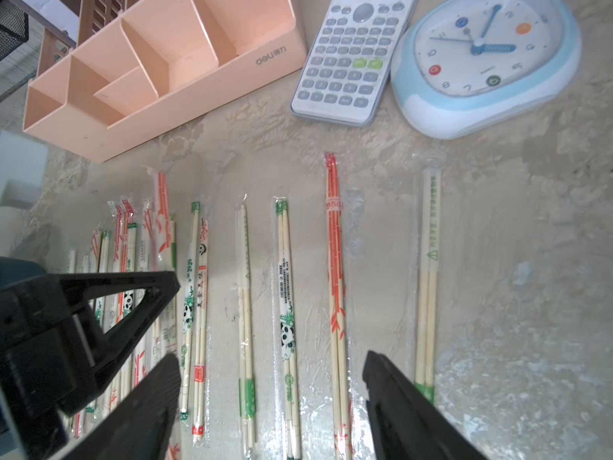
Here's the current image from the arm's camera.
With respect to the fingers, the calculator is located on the right.
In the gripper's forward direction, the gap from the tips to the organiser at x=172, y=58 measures 12.0 in.
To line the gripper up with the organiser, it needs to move 5.0 in to the left.
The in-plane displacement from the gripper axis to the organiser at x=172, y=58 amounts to 5.0 in to the left and 4.7 in up.
